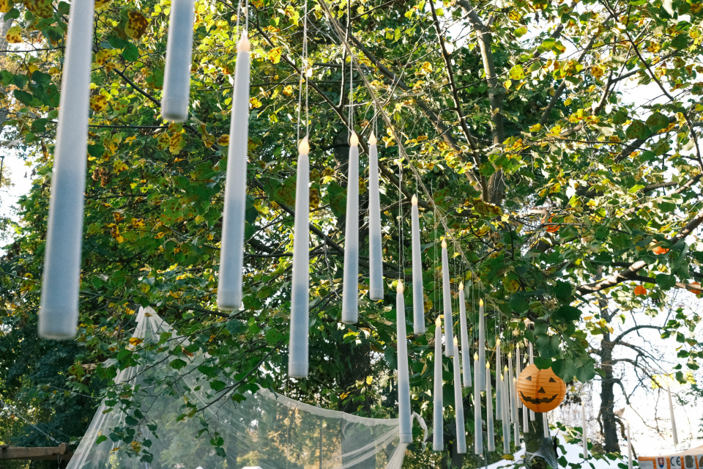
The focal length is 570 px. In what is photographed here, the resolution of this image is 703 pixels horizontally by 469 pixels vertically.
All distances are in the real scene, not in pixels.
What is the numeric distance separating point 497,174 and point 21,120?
13.0ft

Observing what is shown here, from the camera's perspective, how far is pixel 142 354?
4.40 metres

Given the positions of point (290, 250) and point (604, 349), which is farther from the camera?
point (604, 349)

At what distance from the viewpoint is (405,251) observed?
6398 mm

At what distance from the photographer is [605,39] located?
3.77m

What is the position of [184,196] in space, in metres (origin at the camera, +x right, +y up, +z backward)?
(-0.90, 0.21, -3.09)

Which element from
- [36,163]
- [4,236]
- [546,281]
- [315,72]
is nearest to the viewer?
[546,281]

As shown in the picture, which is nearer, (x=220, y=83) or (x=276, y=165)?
(x=276, y=165)

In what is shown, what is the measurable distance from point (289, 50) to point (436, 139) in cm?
141

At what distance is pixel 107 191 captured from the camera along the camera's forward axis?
6.08 m

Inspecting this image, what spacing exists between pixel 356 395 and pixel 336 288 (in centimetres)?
344

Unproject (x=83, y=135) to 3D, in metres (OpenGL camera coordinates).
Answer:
(-0.25, 0.09, -0.54)

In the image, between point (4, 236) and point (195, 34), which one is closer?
point (195, 34)

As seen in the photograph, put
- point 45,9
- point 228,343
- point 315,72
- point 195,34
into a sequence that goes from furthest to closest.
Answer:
1. point 195,34
2. point 315,72
3. point 228,343
4. point 45,9

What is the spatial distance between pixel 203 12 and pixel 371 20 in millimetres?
2357

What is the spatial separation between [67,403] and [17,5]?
7.24 metres

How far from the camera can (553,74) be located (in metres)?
3.65

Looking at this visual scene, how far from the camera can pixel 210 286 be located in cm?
441

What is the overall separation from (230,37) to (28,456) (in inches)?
203

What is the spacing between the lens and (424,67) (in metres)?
4.78

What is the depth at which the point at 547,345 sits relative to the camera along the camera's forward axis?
2945 millimetres

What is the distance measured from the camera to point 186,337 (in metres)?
4.32

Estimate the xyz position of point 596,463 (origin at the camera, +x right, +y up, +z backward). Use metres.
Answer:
(4.06, -3.79, -9.51)
